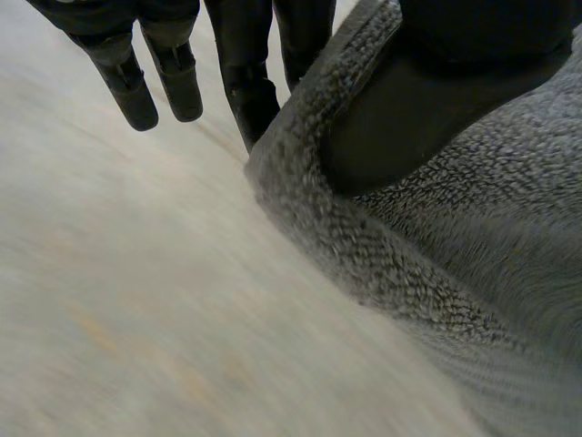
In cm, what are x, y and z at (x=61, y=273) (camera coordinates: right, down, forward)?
(-35.2, 7.9, 54.0)

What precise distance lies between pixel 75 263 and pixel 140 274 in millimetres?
104

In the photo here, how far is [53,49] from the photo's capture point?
2.206 feet

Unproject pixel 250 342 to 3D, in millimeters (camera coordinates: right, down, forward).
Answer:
(-59, 174, 511)

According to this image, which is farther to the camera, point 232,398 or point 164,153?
point 164,153

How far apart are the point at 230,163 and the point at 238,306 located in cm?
24.0

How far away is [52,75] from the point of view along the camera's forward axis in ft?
2.15

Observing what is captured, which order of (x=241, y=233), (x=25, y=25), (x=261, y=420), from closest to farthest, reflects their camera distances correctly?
1. (x=261, y=420)
2. (x=241, y=233)
3. (x=25, y=25)

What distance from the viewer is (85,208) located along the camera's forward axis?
1.888 ft

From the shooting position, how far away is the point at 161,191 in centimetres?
58.8

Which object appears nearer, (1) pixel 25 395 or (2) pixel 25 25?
(1) pixel 25 395

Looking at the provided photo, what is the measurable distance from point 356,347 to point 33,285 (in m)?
0.49

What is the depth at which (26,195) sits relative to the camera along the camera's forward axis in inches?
22.80

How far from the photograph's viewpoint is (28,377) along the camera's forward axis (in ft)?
1.61

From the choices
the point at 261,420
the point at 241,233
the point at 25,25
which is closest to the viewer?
the point at 261,420

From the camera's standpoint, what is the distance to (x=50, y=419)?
0.47 m

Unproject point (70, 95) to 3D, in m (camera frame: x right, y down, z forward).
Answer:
(-0.402, -0.230, 0.643)

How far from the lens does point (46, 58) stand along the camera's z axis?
0.67 metres

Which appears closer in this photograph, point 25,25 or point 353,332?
point 353,332

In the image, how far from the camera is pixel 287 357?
1.658 ft

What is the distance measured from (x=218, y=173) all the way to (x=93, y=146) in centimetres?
22.6

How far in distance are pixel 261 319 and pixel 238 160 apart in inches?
10.47

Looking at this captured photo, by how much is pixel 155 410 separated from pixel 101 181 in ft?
1.20
